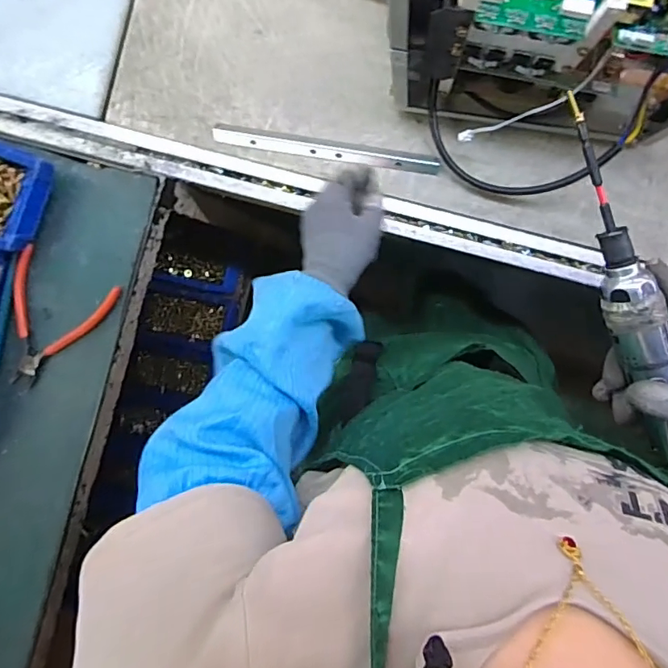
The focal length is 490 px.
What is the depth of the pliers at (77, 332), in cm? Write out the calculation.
Edge pixels: (32, 244), (32, 379)
Actual size parallel to the image plane ≈ 14.7 cm
Apparent size = 379 − 244 = 135 px
Distance from the camera = focal length × actual size ÷ apparent size = 490 × 14.7 ÷ 135 = 53.4 cm
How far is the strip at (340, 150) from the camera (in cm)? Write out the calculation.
Edge pixels: (211, 134), (441, 168)
Actual size parallel to the image plane ≈ 26.4 cm
Apparent size = √((441 − 211)² + (168 − 134)²) = 232 px
Distance from the camera = focal length × actual size ÷ apparent size = 490 × 26.4 ÷ 232 = 55.8 cm
